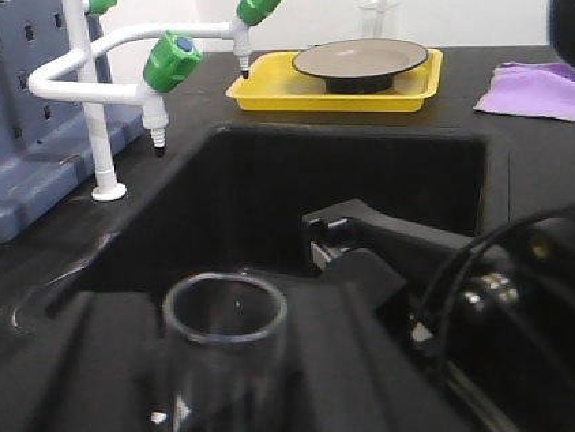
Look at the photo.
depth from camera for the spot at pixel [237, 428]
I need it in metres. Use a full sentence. The spot at pixel [237, 428] is at a depth of 0.100 m.
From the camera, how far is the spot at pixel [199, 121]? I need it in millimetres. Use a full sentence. From where the picture was taken, the spot at pixel [199, 121] is about 1064 mm away.
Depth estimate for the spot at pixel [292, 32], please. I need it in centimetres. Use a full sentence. The distance between the lens and the spot at pixel [292, 32] is 151.4 cm.
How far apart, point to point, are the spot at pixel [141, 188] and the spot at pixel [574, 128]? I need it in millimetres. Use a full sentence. The direct distance between the spot at pixel [141, 188] and the spot at pixel [574, 128] works out to 587 mm.
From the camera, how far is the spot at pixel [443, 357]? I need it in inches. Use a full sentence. The spot at pixel [443, 357] sits 8.5 in from the camera.
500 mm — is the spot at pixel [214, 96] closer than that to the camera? no
